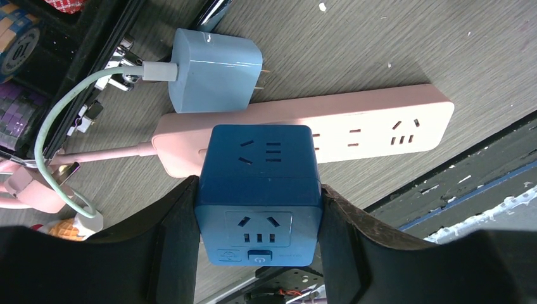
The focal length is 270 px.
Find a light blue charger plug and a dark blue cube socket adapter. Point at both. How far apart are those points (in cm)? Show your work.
Light blue charger plug: at (218, 59), depth: about 13.9 cm
Dark blue cube socket adapter: at (258, 209), depth: about 12.0 cm
Difference across the image: about 7.5 cm
Depth difference = 13.9 - 12.0 = 1.9 cm
Straight-line distance = sqrt(difference across the image^2 + depth difference^2) = sqrt(7.5^2 + 1.9^2) = 7.7 cm
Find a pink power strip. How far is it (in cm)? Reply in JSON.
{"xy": [386, 121], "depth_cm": 18.2}
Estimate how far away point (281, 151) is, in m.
0.142
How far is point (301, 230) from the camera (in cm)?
12.9
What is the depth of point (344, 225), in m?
0.090
